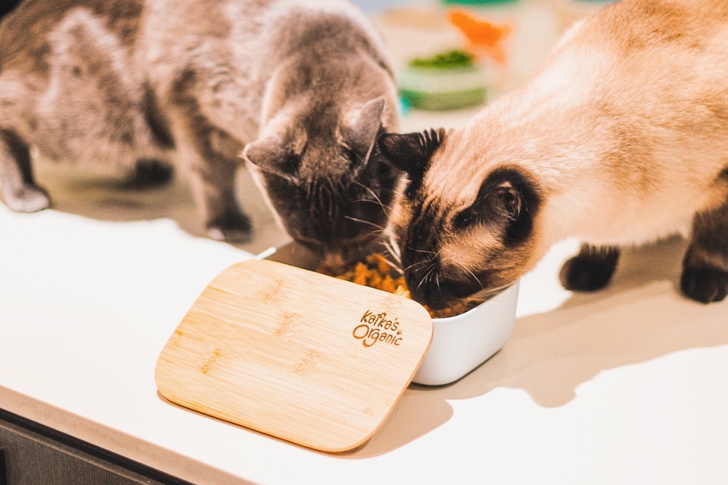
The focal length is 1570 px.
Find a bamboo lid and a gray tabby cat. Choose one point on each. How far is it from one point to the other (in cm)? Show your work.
Bamboo lid: at (294, 354), depth ≈ 97.5 cm
Gray tabby cat: at (180, 86), depth ≈ 122.5 cm
Offset across the image ≈ 20.7 cm
Depth offset = 122.5 − 97.5 = 25.0 cm
Distance = √(offset across the image² + depth offset²) = √(20.7² + 25.0²) = 32.5 cm
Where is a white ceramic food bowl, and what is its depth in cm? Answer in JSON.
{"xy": [450, 332], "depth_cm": 98.6}
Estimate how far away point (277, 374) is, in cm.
96.8
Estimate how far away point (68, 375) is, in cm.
100.5
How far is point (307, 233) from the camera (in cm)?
110.9
